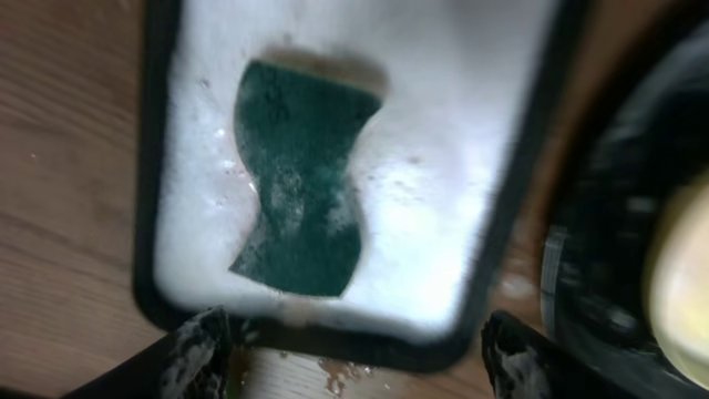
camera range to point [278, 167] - 0.183 m
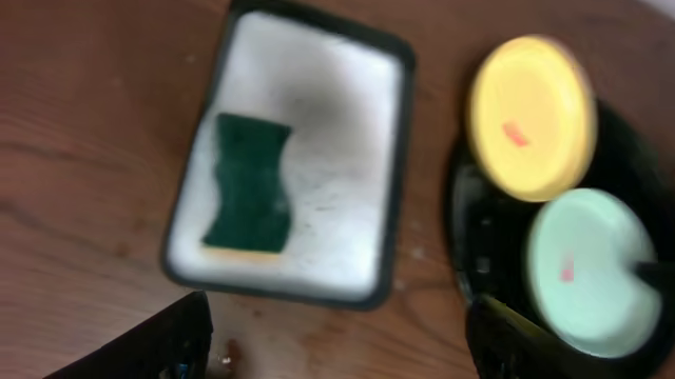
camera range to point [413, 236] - 0.355 m
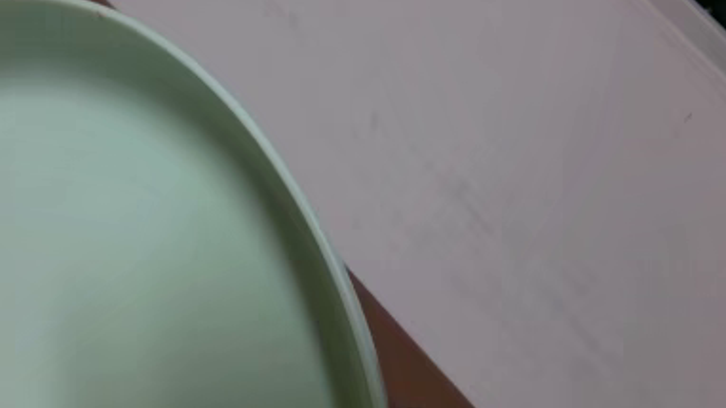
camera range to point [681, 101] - 0.452 m
